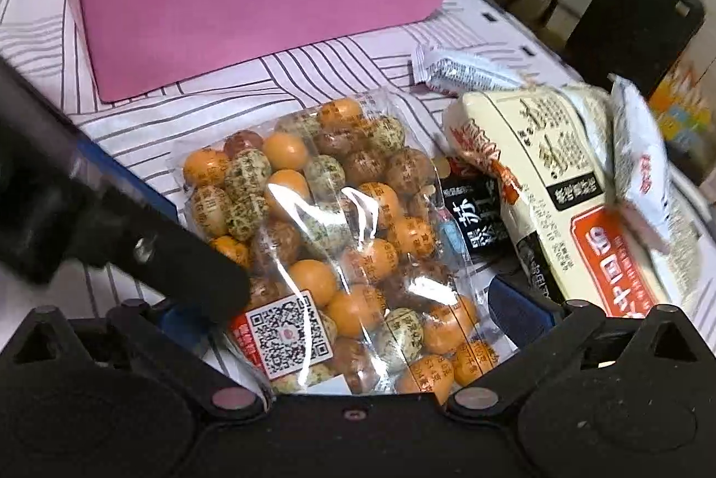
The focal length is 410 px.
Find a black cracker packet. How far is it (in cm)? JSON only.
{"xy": [468, 191], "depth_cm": 19.1}
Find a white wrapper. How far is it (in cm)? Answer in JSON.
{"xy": [639, 149], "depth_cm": 16.2}
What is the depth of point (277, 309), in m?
0.116
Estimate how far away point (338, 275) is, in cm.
11.5
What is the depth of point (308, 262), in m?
0.121
